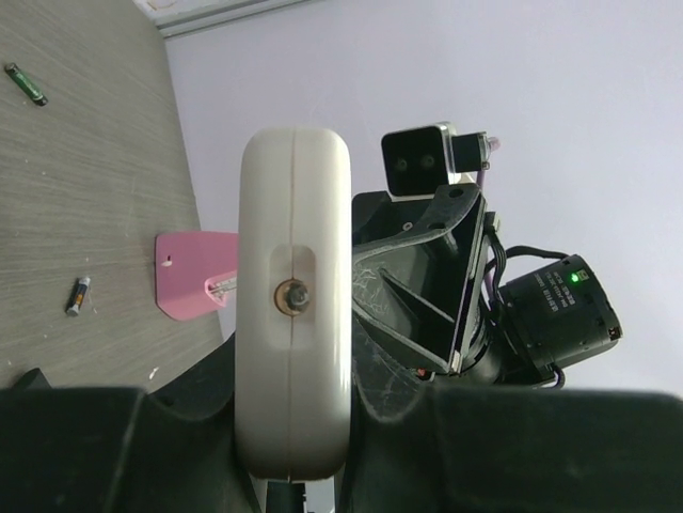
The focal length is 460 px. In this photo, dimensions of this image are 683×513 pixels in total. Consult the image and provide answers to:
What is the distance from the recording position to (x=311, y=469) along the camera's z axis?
70 millimetres

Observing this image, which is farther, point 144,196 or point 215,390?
point 144,196

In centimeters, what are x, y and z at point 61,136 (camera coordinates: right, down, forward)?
(-28.1, -12.0, 43.9)

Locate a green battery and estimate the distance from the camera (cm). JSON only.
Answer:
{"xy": [26, 83], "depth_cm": 38.9}

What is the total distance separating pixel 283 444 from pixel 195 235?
577 mm

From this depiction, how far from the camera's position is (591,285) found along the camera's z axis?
27.6cm

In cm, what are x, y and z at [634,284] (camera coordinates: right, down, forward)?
(50.2, 4.9, 82.6)

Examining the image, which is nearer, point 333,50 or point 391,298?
point 391,298

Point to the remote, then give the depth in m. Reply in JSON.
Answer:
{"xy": [295, 214], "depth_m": 0.072}

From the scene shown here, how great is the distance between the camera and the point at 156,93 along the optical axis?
0.728 meters

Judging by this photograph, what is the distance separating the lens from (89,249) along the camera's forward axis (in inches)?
17.62

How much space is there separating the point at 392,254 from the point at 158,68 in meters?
0.726

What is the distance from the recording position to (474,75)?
0.829 meters

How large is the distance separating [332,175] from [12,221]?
14.93 inches

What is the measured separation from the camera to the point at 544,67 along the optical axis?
2.710ft

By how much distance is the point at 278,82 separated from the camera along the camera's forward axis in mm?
836

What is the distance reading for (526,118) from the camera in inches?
32.58

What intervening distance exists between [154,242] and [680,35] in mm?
926

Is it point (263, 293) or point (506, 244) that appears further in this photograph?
point (506, 244)
